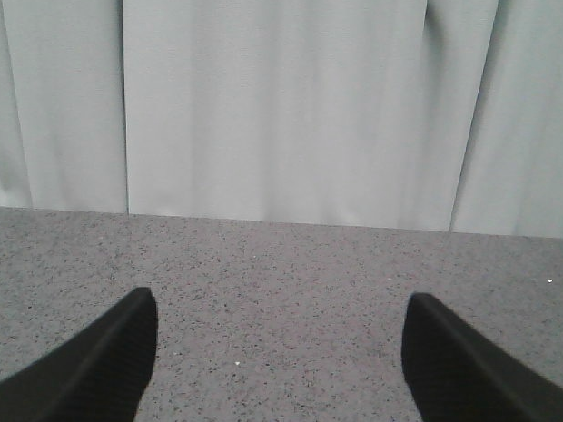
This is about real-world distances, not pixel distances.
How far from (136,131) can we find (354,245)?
0.302m

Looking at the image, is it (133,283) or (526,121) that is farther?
(526,121)

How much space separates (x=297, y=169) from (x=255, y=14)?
0.608ft

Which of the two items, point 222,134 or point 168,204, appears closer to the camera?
point 222,134

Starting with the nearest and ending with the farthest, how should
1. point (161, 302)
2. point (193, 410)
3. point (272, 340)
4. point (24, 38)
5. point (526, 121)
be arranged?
point (193, 410)
point (272, 340)
point (161, 302)
point (24, 38)
point (526, 121)

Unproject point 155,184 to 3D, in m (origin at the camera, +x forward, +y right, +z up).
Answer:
(0.571, -0.160, 0.034)

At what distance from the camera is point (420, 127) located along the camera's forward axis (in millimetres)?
542

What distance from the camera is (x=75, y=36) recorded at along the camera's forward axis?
1.602 feet

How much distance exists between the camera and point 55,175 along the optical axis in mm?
564

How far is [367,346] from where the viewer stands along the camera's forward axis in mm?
413

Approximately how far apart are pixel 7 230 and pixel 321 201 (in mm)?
376

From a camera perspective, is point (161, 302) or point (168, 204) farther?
point (168, 204)

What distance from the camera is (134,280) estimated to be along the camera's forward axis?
0.468 metres

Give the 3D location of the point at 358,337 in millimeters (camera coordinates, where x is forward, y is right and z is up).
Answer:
(423, 72, -117)

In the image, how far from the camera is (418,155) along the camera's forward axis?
56.0 centimetres

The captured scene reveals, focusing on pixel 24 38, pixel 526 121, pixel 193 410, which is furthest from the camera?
pixel 526 121

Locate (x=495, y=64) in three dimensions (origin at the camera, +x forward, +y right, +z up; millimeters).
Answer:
(510, 245, 168)

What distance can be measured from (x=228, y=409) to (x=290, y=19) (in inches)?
15.04

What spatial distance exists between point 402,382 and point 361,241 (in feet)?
0.723

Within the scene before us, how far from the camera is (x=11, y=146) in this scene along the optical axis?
54.9cm

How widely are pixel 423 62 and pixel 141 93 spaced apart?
0.325 metres

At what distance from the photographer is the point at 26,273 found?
18.24 inches

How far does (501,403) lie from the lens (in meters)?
0.072
